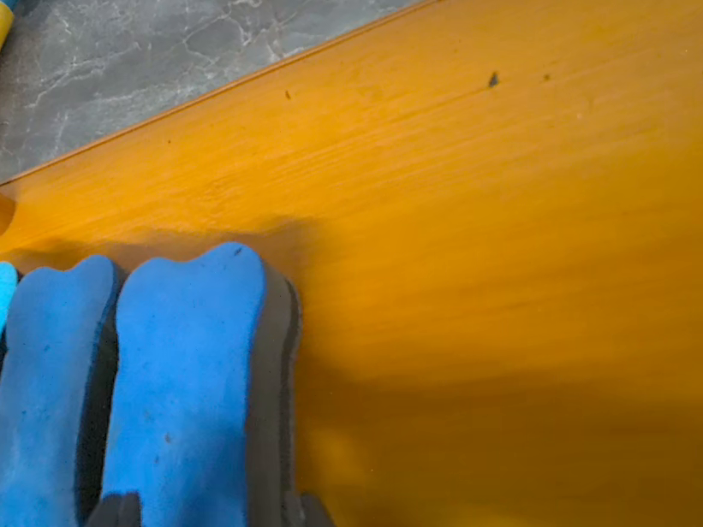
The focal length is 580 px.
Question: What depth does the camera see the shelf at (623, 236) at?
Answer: The distance from the camera to the shelf at (623, 236) is 0.122 m.

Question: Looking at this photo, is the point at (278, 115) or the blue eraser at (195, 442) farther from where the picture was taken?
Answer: Seen from the camera, of the point at (278, 115) and the blue eraser at (195, 442) the further one is the point at (278, 115).

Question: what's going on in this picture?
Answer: a close view from above shows blue-topped foam pieces lined up on a glossy orange wood surface, with a grey marbled surface beyond its edge.

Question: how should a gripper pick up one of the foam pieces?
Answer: gently, by its sides

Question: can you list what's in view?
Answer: blue foam erasers, an orange wooden surface, a grey marbled surface and dark gripper tips.

